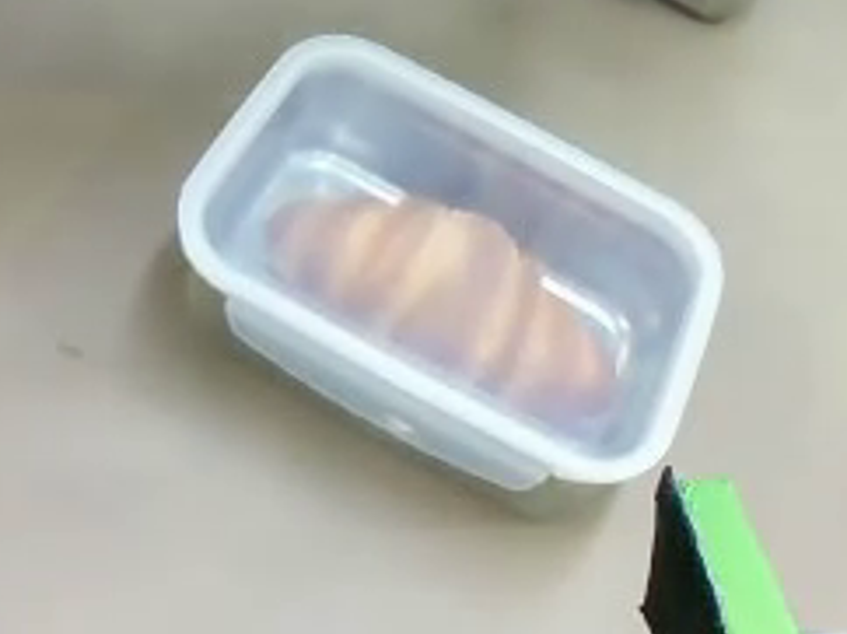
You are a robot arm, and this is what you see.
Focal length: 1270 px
**What's the distance from my viewpoint to the container located at 344,120?**
I'd say 50.3 centimetres.

**The container located at 344,120 width?**
The container located at 344,120: about 13.2 centimetres.

**Q: distance between the container located at 344,120 and the croissant located at 432,278?**
Roughly 7.9 centimetres in a straight line.

**If I'm looking through this camera, how far away is the croissant located at 432,278?**
About 46.0 centimetres from the camera.

